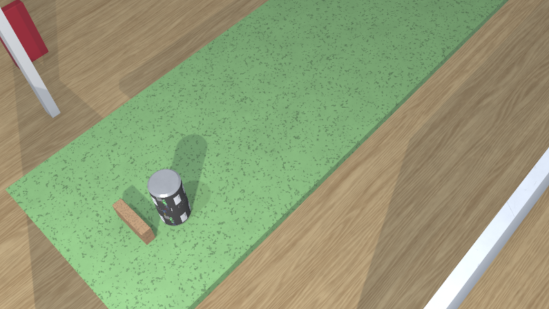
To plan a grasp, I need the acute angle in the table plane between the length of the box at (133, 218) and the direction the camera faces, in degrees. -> 43
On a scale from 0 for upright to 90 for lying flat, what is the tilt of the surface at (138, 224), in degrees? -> 89
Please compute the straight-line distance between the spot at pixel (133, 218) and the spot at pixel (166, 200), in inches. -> 3.9
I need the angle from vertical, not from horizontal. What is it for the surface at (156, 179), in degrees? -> 90
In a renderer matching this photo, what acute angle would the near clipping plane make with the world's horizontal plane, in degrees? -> 36
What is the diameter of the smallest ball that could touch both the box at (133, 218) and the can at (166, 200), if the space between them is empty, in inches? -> 1.3
